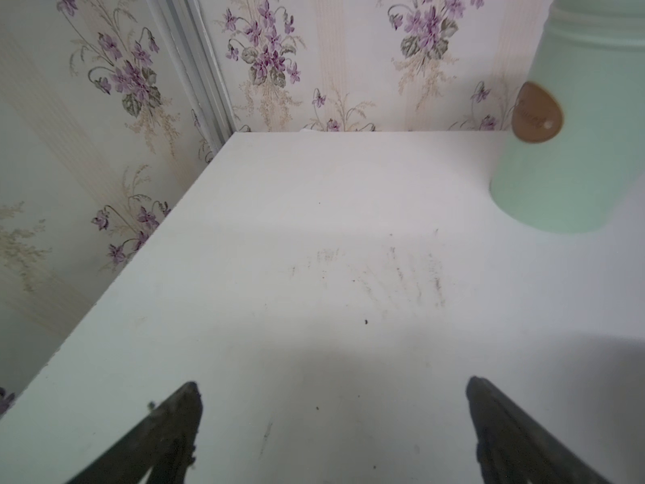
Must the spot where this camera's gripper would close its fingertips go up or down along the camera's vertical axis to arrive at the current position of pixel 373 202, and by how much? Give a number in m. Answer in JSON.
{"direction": "up", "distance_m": 0.090}

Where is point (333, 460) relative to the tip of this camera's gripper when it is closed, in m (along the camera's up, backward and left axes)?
(-0.066, -0.059, -0.001)

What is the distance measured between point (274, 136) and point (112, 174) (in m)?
0.22

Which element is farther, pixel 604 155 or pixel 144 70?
pixel 144 70

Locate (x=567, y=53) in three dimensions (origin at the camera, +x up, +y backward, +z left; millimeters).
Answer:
(116, -168, -162)

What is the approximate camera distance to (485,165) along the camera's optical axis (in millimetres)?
313

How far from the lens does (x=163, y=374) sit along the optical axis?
0.20 m

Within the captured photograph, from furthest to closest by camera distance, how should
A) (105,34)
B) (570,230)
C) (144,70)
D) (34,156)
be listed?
(144,70) → (105,34) → (34,156) → (570,230)

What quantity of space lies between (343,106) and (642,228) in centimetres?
37.1

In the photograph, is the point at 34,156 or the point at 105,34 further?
the point at 105,34

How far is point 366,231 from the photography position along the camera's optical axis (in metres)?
0.27

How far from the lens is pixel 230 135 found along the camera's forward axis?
47.7 cm

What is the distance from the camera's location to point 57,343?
0.27 meters

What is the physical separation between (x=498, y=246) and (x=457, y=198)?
0.07 metres

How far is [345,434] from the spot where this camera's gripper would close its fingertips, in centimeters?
8.8

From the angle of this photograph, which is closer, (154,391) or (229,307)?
(154,391)

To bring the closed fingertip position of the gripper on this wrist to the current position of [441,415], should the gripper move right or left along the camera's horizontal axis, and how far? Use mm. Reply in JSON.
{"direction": "right", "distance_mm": 66}

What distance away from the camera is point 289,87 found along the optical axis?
42.5 cm

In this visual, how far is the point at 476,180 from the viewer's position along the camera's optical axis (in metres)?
0.30

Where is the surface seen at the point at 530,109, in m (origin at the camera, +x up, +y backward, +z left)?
(0.098, -0.203, -0.164)

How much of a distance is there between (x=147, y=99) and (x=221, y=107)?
0.12 metres

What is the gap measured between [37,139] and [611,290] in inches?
19.07

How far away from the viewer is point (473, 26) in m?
0.32

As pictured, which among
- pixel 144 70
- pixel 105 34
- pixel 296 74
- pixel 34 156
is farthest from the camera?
pixel 296 74

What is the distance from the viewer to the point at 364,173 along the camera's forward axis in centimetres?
33.7

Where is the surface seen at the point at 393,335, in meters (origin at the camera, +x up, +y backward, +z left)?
(-0.064, -0.196, -0.052)

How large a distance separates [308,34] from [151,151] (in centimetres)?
25.6
